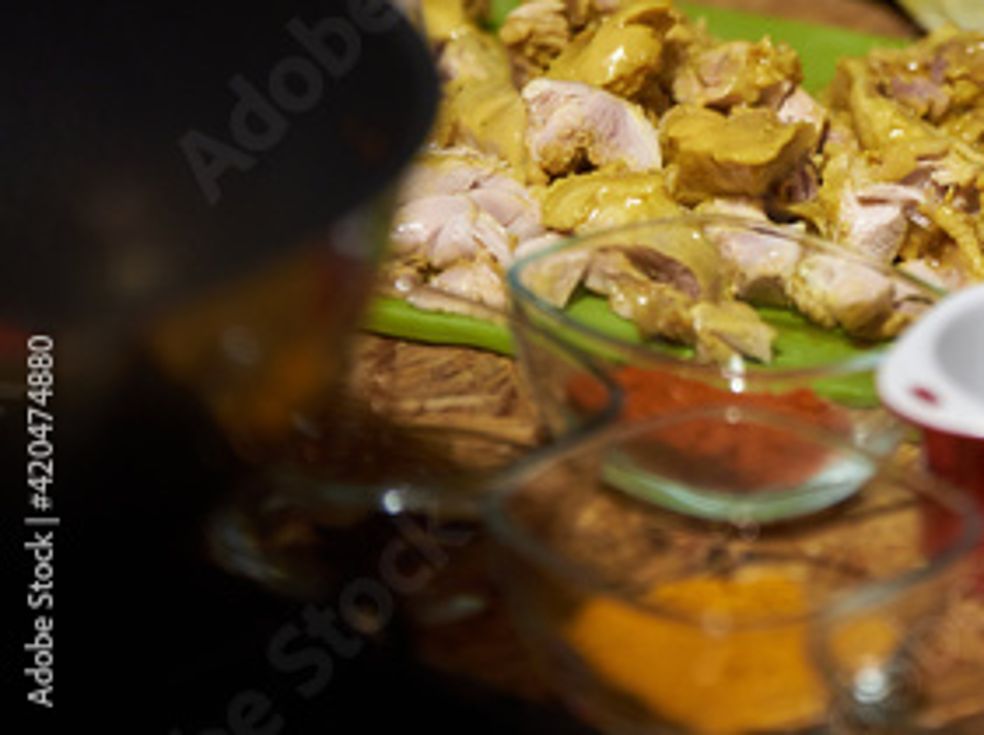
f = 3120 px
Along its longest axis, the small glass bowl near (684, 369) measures 12.0 centimetres.
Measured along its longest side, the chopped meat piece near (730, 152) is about 4.5 centimetres.
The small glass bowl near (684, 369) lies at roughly 82.5 centimetres from the camera.
